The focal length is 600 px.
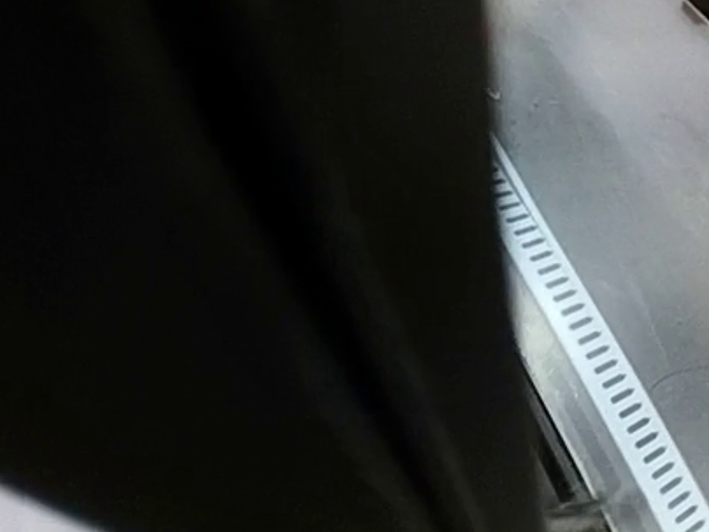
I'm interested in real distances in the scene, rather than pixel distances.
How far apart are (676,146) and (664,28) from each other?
18.7cm

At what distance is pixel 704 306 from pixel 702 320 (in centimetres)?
1.2

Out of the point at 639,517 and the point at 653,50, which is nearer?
the point at 639,517

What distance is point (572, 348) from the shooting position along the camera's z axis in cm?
36.5

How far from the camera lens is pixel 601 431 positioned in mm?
339

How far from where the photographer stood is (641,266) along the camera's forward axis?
0.40 metres

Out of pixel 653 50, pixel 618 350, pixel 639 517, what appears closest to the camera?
pixel 639 517

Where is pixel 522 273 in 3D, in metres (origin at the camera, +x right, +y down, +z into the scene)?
(0.111, 0.005, 0.390)

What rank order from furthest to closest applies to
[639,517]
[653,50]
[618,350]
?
[653,50], [618,350], [639,517]

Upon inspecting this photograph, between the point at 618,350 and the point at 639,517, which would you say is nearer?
the point at 639,517

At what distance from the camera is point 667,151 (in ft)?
1.51

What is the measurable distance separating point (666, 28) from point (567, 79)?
7.40 inches

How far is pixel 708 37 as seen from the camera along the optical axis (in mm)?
564

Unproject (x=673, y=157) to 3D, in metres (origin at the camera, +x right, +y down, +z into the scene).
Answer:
(0.272, -0.089, 0.459)

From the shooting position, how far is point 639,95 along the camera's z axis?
1.620 ft

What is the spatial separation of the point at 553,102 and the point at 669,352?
0.757ft

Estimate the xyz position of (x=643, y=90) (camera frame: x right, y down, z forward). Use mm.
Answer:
(269, -160, 499)

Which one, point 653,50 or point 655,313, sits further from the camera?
point 653,50

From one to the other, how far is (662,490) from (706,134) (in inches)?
13.04

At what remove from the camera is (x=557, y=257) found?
39.8cm

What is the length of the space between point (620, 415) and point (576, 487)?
0.182 feet

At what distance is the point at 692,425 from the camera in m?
0.34

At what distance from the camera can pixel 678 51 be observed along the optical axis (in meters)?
0.54
